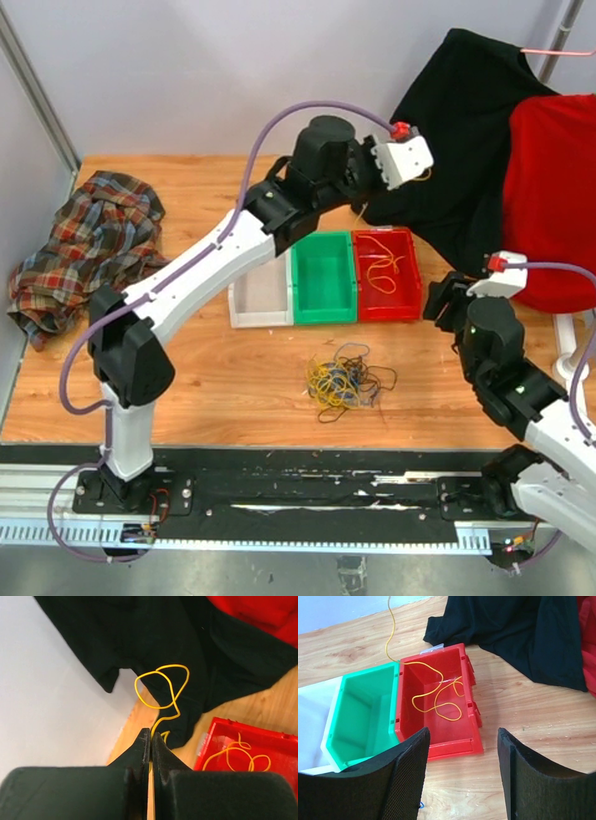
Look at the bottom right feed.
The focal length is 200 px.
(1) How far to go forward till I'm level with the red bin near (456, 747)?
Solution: ~66 millimetres
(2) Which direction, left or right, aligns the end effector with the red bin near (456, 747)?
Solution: Left
